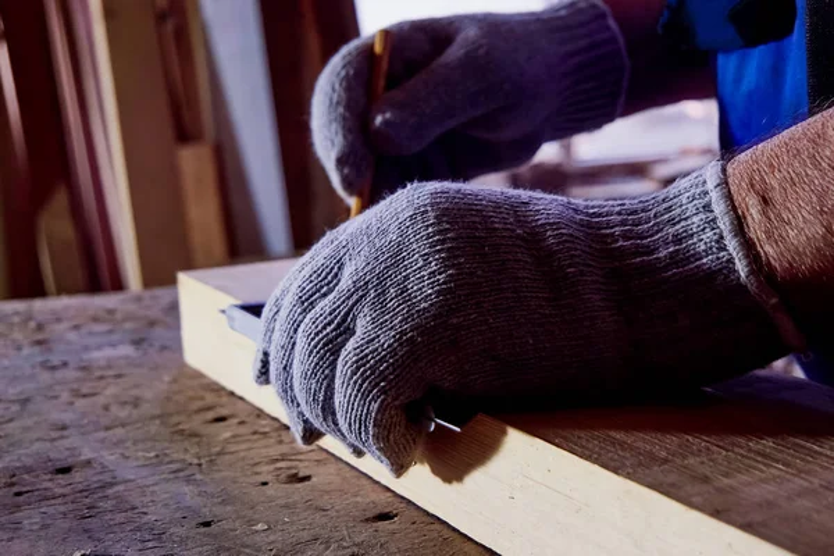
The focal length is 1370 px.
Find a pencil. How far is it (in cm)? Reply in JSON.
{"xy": [373, 99], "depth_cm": 67.5}
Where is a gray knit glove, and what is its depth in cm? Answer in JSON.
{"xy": [510, 305], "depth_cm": 53.1}
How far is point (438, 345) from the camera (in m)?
0.524
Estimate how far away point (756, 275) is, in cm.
53.0
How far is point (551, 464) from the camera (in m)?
0.512
